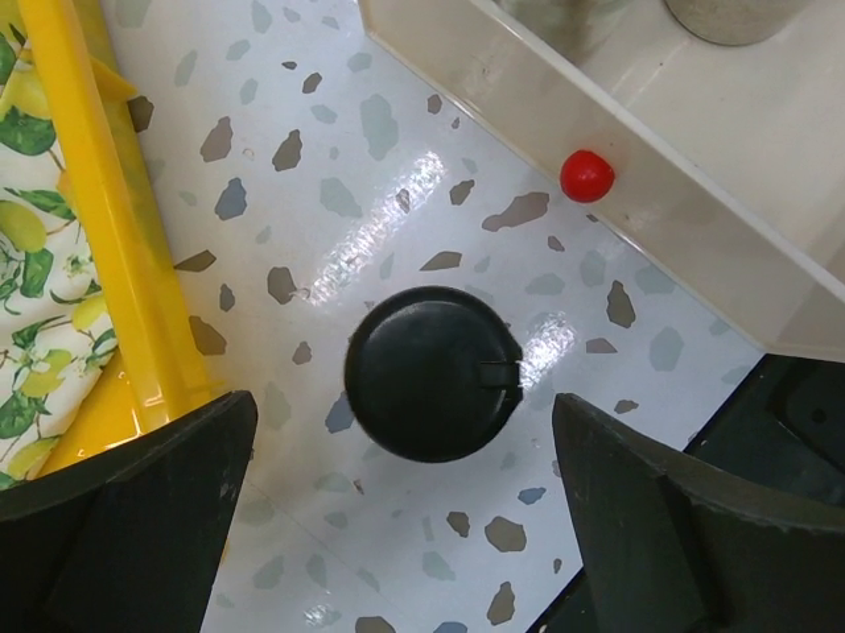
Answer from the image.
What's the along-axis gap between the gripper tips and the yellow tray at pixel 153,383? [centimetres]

1.0 cm

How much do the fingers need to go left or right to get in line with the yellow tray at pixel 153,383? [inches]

3.0 in left

